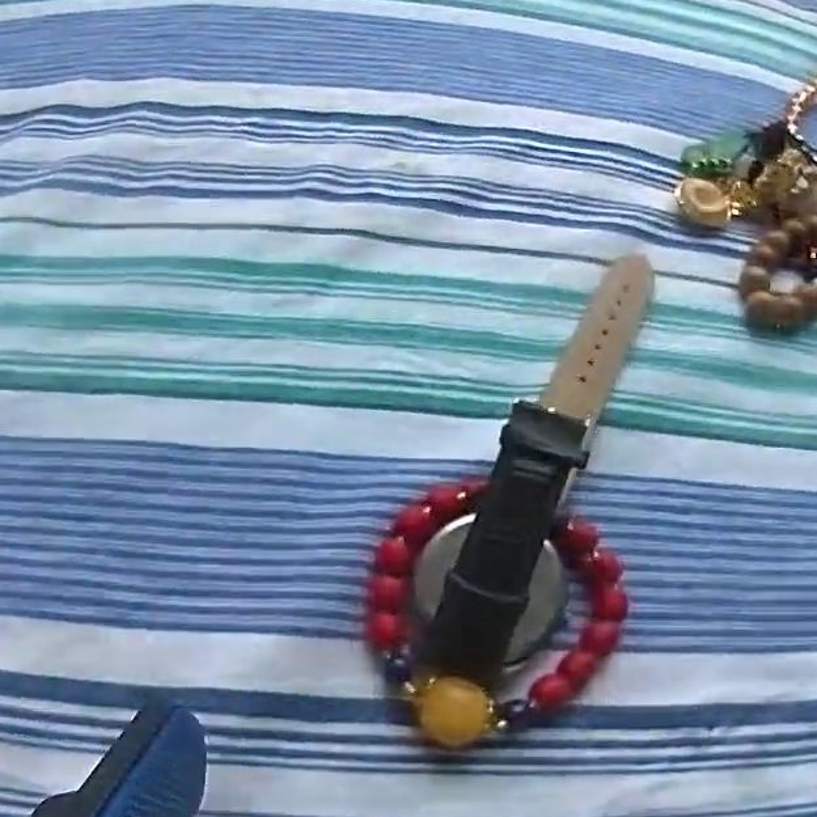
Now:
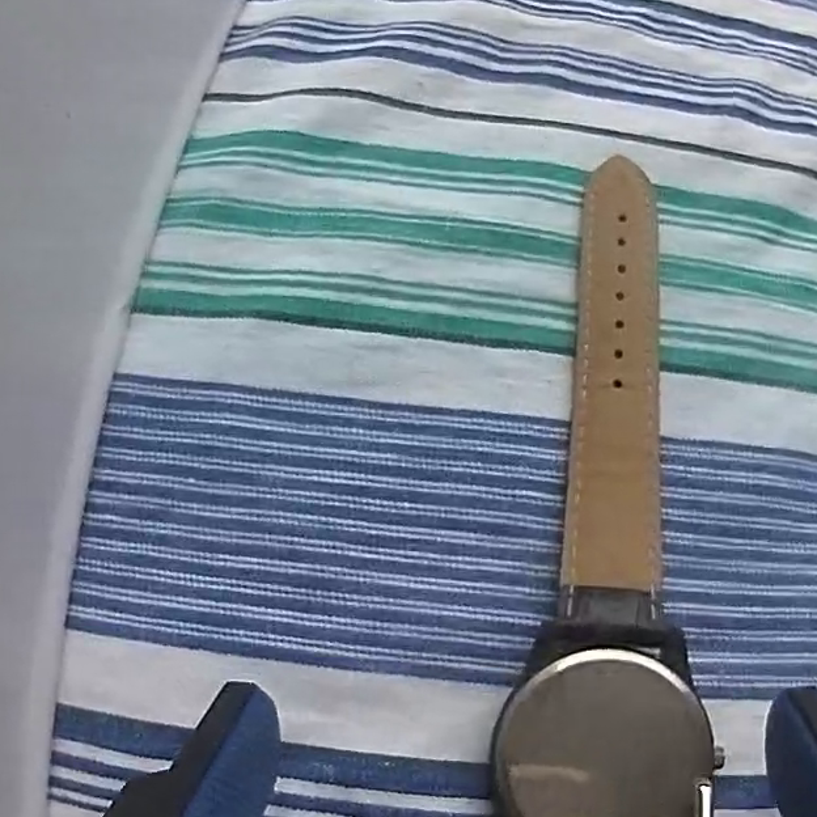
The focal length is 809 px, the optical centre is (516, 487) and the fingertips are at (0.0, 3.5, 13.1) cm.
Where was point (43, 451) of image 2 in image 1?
out of view
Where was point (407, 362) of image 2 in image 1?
[45, 408]
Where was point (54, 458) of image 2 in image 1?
out of view
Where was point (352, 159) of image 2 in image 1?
[21, 268]
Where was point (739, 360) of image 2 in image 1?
[273, 387]
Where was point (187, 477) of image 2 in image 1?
out of view
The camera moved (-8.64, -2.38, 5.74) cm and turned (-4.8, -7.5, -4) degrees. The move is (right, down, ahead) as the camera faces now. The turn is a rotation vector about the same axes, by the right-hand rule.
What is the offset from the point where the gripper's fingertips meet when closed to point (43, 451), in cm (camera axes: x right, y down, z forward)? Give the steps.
Same point in image 1: out of view, so can't triangulate
Estimated depth ≈ 12.5 cm
Right of the camera ≈ -8.3 cm
Down from the camera ≈ -0.6 cm
Offset = (right, down, depth) − fingertips = (-8.3, -0.6, 12.5) − (0.0, 3.5, 13.1) = (-8.3, -4.1, -0.6) cm
Between the fingers? no
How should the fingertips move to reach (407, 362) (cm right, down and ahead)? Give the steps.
Same point in image 1: (45, 408)
Lens distortion: too large to triangulate
Estimated depth ≈ 16.0 cm
Right of the camera = (x − centre x) × depth ÷ focal length = (407 − 516) × 16.0 ÷ 809 = -2.2 cm
Down from the camera = (y − centre y) × depth ÷ focal length = (362 − 487) × 16.0 ÷ 809 = -2.5 cm
Offset = (right, down, depth) − fingertips = (-2.2, -2.5, 16.0) − (0.0, 3.5, 13.1) = (-2.2, -6.0, 2.9) cm
Between the fingers? no
